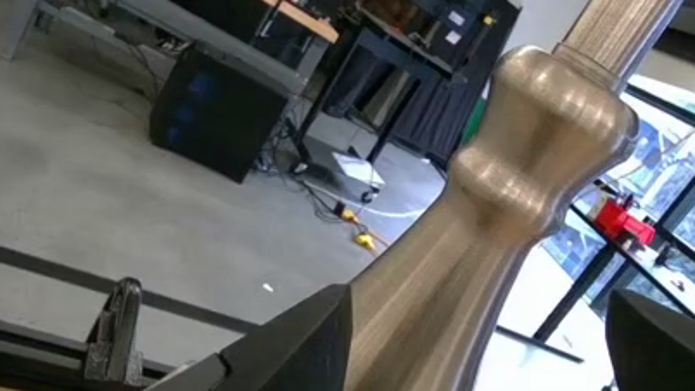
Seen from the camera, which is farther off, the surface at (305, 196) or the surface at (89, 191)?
The surface at (305, 196).
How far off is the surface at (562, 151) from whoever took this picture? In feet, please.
~0.4 feet.
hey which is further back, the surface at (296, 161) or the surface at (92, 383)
The surface at (296, 161).
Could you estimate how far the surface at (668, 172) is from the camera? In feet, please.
~12.6 feet.
